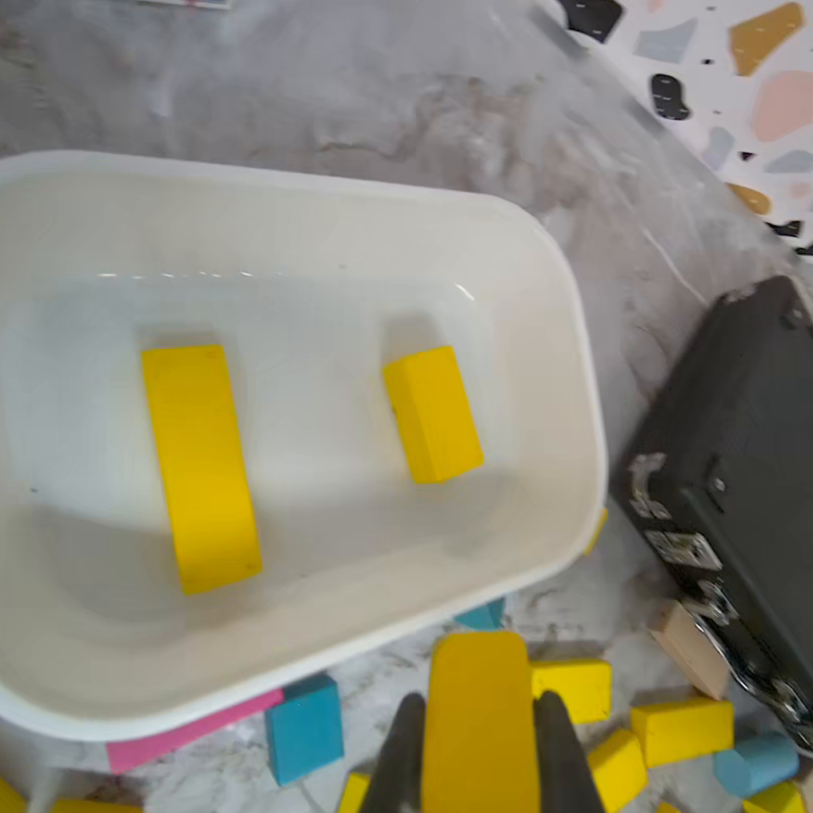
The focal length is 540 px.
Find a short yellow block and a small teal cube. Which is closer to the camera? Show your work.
Short yellow block: at (426, 388), depth ≈ 25.0 cm
Small teal cube: at (303, 725), depth ≈ 22.3 cm
Compare the depths: 22.3 < 25.0
Closer to the camera: small teal cube
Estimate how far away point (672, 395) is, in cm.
36.5
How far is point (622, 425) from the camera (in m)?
0.365
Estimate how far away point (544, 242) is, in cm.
25.3
